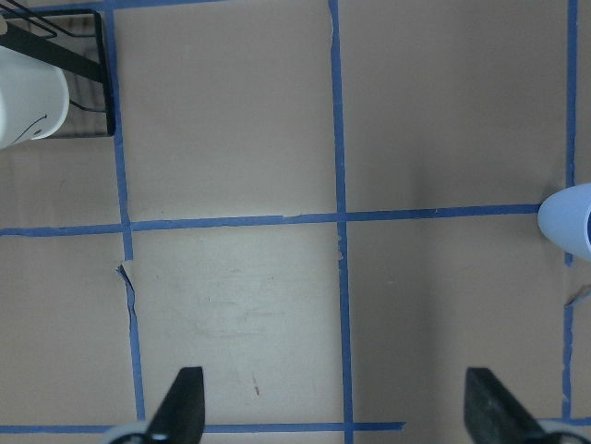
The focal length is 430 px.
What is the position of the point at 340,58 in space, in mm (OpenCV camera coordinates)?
(45, -174, 453)

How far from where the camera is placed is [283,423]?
49.4 cm

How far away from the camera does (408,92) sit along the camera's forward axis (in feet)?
1.48

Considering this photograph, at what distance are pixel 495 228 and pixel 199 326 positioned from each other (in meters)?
0.34

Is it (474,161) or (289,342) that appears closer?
(474,161)

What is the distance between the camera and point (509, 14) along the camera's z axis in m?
0.44

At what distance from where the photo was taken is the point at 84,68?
16.74 inches

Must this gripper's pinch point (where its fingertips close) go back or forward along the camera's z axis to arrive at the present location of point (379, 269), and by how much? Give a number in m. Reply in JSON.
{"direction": "forward", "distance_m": 0.311}

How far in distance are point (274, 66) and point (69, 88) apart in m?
0.23

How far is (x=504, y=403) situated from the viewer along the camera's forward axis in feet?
0.39

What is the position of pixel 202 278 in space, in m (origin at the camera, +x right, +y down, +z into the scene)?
(-0.107, 0.062, 0.483)

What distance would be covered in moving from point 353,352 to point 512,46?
0.37 m

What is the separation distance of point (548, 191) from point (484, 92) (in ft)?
0.41

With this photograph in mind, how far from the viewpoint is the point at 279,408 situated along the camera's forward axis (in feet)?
1.62

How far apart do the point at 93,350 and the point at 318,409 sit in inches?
10.58

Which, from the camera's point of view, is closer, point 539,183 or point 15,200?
point 539,183

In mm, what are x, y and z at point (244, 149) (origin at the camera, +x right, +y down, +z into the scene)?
(-59, -81, 467)

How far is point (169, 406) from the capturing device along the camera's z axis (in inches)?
4.69

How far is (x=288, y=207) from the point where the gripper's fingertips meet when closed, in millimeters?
320

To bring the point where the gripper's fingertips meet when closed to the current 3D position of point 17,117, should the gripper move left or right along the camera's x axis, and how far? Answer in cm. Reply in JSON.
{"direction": "left", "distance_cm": 23.4}

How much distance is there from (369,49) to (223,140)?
0.18 meters

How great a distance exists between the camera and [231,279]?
18.94 inches

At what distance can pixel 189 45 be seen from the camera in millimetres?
460

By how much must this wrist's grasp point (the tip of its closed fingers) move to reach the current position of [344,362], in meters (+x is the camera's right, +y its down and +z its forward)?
(0.040, 0.098, 0.323)
